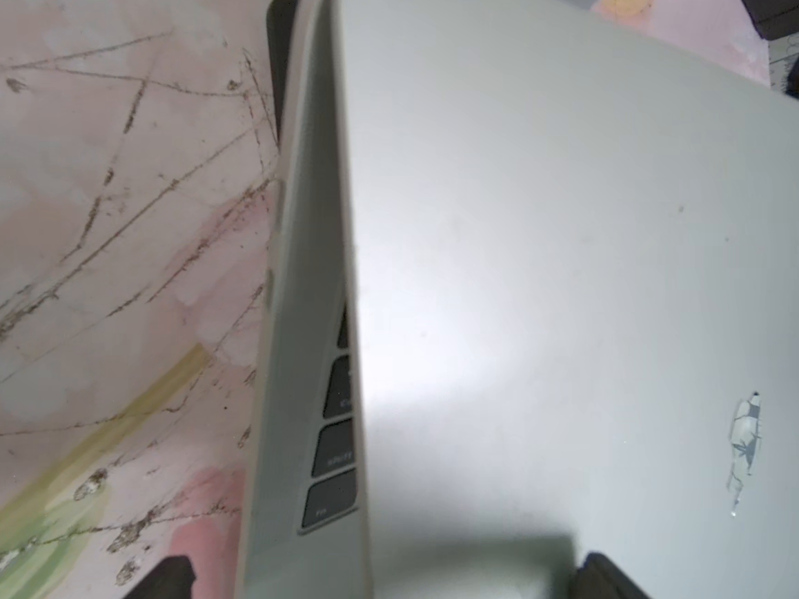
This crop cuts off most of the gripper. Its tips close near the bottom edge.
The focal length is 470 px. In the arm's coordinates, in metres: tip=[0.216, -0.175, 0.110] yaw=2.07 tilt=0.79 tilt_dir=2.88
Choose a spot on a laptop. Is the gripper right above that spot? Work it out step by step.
Laptop: at (564, 229)
Spot straight below the gripper: (384, 581)
Error right in the picture ≈ 0.022 m
Error up in the picture ≈ 0.065 m
Picture right, in the arm's axes = (cos(yaw), sin(yaw)) = (cos(2.07), sin(2.07)) = (-0.479, 0.878)
Picture up, in the arm's axes = (-sin(yaw), cos(yaw)) = (-0.878, -0.479)
Move = error right · picture right + error up · picture up = 0.022 · (-0.479, 0.878) + 0.065 · (-0.878, -0.479) = (-0.068, -0.012) m
Target = tip + move = (0.216, -0.175) + (-0.068, -0.012) = (0.148, -0.187) m
Distance to move = √((-0.068)² + (-0.012)²) = 0.069 m
Lined up (within 0.02 m)? 0.069 ≥ 0.02, so no
